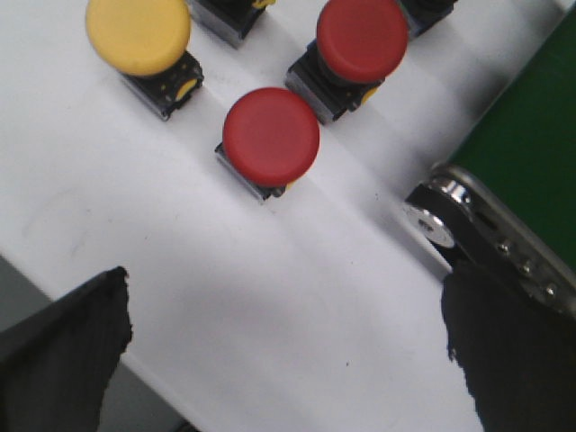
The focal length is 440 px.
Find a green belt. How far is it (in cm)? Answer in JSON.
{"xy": [530, 152], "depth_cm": 19.0}
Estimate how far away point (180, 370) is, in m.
0.229
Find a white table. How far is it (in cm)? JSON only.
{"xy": [269, 306], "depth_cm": 23.9}
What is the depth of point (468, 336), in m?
0.096
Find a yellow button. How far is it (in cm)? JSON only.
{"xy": [137, 35], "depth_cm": 16.5}
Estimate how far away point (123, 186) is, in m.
0.232
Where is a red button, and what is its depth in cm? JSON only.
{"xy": [271, 137], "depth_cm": 17.2}
